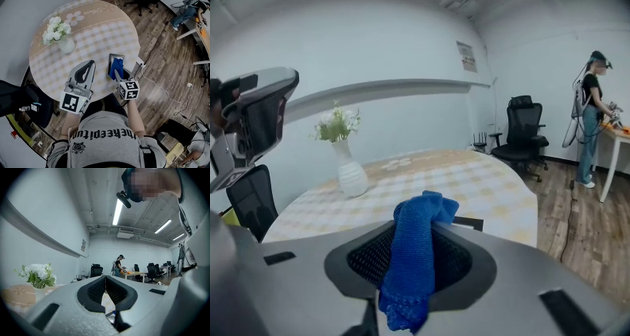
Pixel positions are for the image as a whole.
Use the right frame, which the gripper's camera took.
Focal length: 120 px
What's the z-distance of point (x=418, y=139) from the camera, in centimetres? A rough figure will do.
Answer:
153 cm
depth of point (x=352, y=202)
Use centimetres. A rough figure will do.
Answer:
36 cm
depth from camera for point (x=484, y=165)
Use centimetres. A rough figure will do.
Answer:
42 cm
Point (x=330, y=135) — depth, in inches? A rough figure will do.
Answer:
12 in
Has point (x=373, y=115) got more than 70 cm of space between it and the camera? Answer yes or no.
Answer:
yes
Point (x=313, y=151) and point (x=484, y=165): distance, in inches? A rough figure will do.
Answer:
55 in
